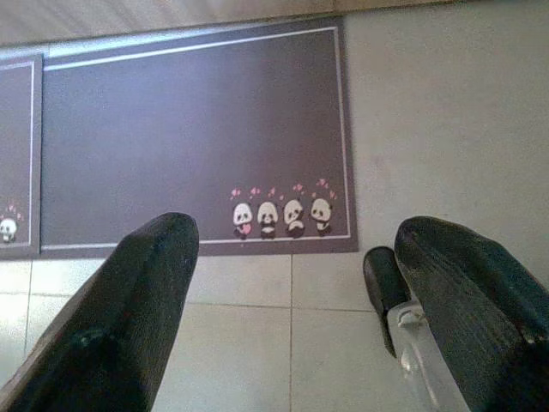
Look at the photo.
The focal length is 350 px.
What distance is the point at <126, 106> from the camera at? Tell me briefly.
I'd say 72.5 cm.
What distance is the point at <127, 23> from the camera at? Tell me briefly.
I'd say 69.3 cm.
What distance is the point at <126, 185> from the camera at? Tell me briefly.
I'd say 70.7 cm.
What distance is the point at <96, 246> from the camera at? Tell me briefly.
I'd say 70.9 cm.
What distance is the point at <361, 244> from the camera at? Tell me briefly.
I'd say 62.0 cm.
